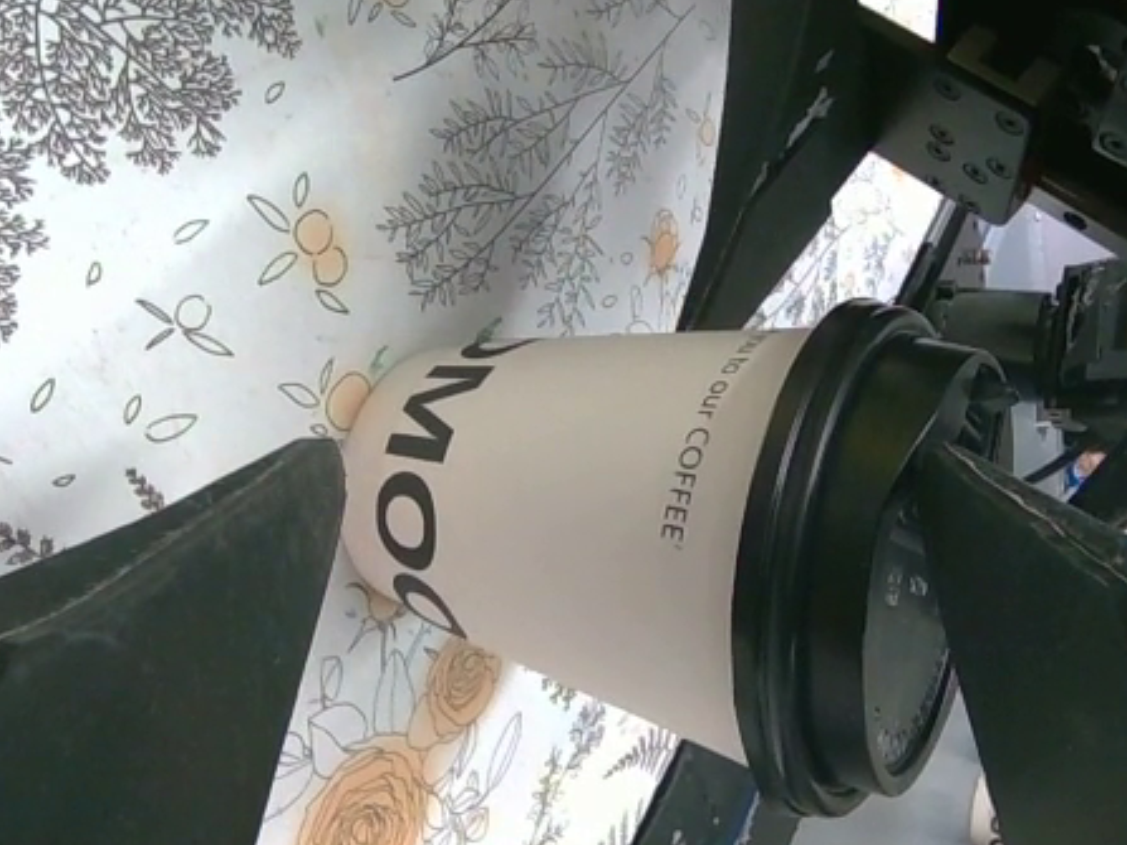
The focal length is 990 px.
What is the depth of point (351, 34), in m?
0.206
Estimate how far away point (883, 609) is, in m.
0.145
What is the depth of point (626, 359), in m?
0.182
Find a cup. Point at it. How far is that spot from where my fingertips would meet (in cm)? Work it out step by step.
Where the fingertips would meet: pixel (626, 462), depth ≈ 14.9 cm
Cup: pixel (659, 520), depth ≈ 15.5 cm
Ahead = object depth − fingertip depth = 15.5 − 14.9 = 0.6 cm
Right of the fingertips ≈ 0.5 cm
Down from the fingertips ≈ 1.0 cm
Distance = √(ahead² + right² + down²) = √(0.6² + 0.5² + 1.0²) = 1.3 cm
